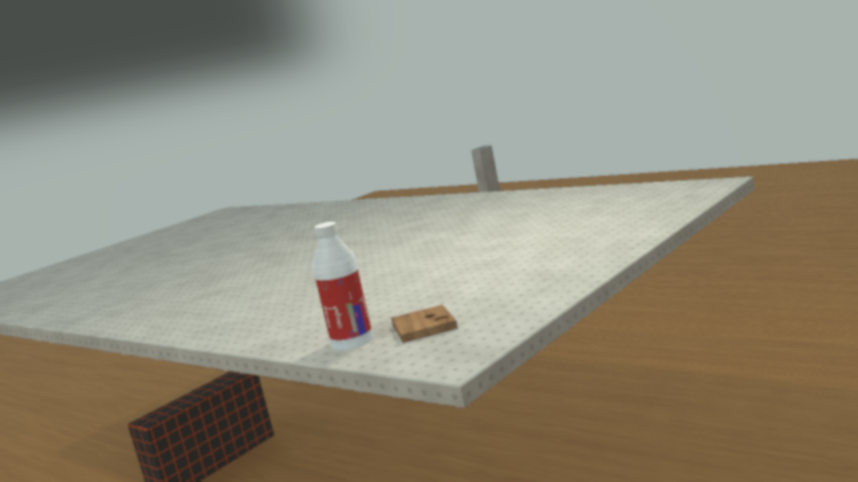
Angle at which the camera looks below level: 13°
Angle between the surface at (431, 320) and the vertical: 87°
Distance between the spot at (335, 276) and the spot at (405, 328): 4.9 inches
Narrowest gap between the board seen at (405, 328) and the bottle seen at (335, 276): 1.3 inches
